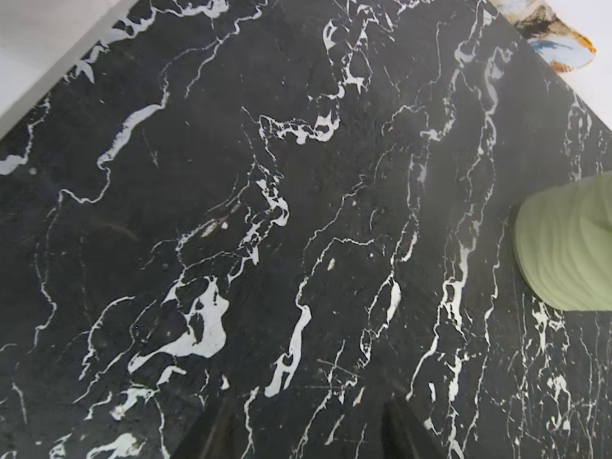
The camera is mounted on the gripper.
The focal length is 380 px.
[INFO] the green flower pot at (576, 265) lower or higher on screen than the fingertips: higher
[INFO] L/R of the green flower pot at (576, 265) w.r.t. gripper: right
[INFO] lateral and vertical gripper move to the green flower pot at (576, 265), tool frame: right: 0.195 m; down: 0.075 m
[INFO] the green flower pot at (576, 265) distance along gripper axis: 0.166 m
